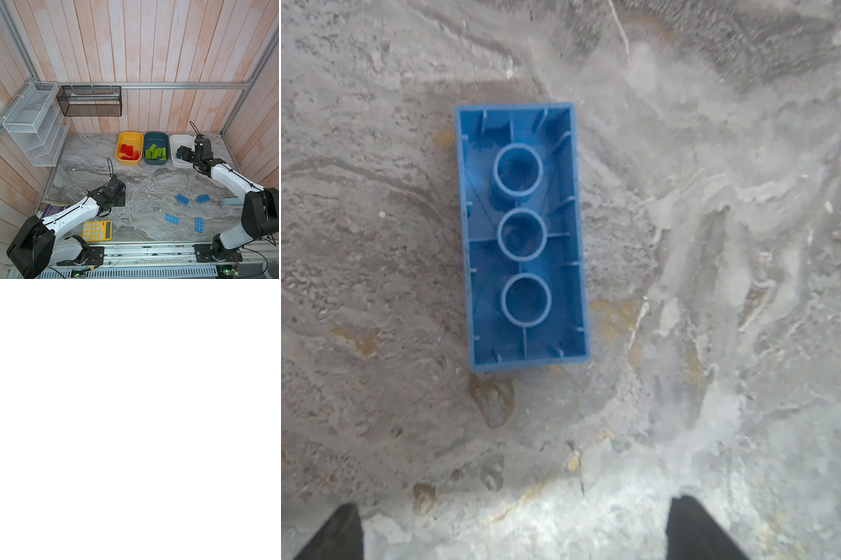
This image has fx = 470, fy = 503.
**Question:** please estimate depth for the blue brick at x=523, y=237
[a] 126 millimetres [b] 67 millimetres
**Answer:** [a] 126 millimetres

**Question:** How far is the point at x=579, y=65 from the blue brick at x=523, y=237?
[a] 59 millimetres [b] 114 millimetres
**Answer:** [a] 59 millimetres

**Question:** camera distance: the point at x=392, y=488 less than the point at x=719, y=39?
[a] Yes [b] No
**Answer:** [a] Yes

**Question:** What's the camera depth reading for the point at x=485, y=353?
[a] 122 millimetres [b] 178 millimetres [c] 261 millimetres [d] 84 millimetres
**Answer:** [a] 122 millimetres

